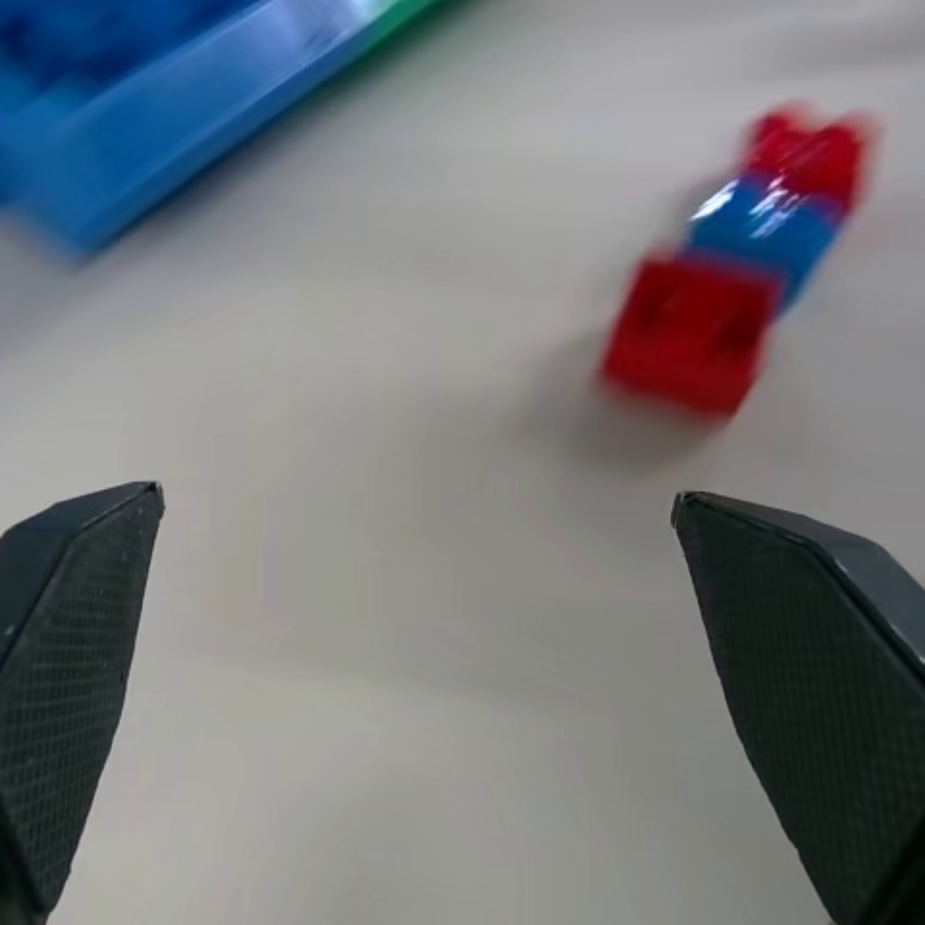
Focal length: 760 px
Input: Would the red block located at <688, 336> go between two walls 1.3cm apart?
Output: no
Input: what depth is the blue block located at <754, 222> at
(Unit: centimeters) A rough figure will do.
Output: Looks like 19cm.
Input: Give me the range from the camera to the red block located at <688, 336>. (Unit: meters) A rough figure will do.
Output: The depth is 0.17m.
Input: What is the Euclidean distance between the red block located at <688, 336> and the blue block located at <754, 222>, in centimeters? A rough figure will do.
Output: It's about 5cm.
